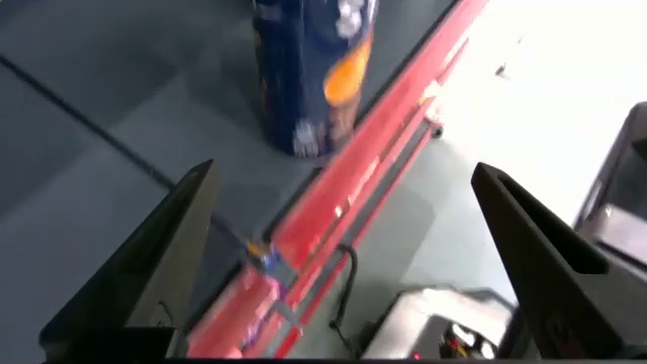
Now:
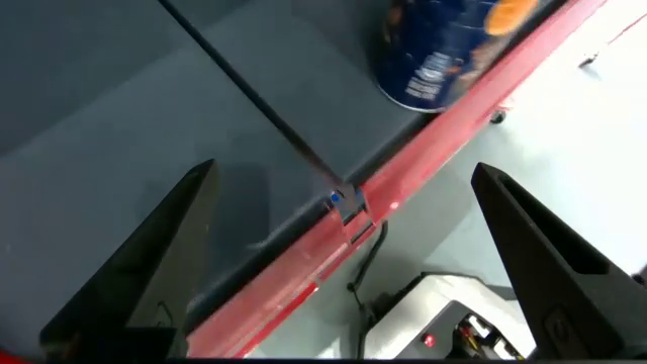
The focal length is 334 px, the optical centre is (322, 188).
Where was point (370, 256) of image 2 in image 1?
[347, 288]
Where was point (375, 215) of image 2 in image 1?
[295, 261]
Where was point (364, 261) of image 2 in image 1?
[342, 295]
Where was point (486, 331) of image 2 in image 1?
[471, 337]
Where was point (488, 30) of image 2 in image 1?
[331, 97]
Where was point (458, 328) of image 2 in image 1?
[445, 341]
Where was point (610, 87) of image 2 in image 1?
[525, 87]
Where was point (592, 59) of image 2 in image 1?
[504, 66]
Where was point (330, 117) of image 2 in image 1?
[233, 183]
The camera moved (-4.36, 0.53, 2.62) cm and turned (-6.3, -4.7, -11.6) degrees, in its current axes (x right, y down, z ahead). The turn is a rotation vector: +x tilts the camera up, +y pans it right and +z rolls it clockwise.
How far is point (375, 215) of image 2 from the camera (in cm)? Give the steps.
Same point in image 1: (295, 261)
Lens distortion: small
With the camera's turn undone = (295, 261) rotated by (6.3, 4.7, 11.6) degrees = (312, 219)
Shift in x = 312 - 375 = -63 px
Pixels from centre = 312 - 322 = -10 px
Depth = (focal length · move right - pixels from centre · move ahead) / shift = (334 · (-4.36) - (-10) · 2.62) / (-63) = (-1456.24 - (-26.2)) / (-63) = -1430.04 / (-63) = 22.7 cm
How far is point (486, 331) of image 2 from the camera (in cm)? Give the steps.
Same point in image 1: (471, 337)
Lens distortion: small
With the camera's turn undone = (471, 337) rotated by (6.3, 4.7, 11.6) degrees = (467, 328)
Shift in x = 467 - 486 = -19 px
Pixels from centre = 467 - 322 = 145 px
Depth = (focal length · move right - pixels from centre · move ahead) / shift = (334 · (-4.36) - 145 · 2.62) / (-19) = (-1456.24 - 379.9) / (-19) = -1836.14 / (-19) = 96.6 cm
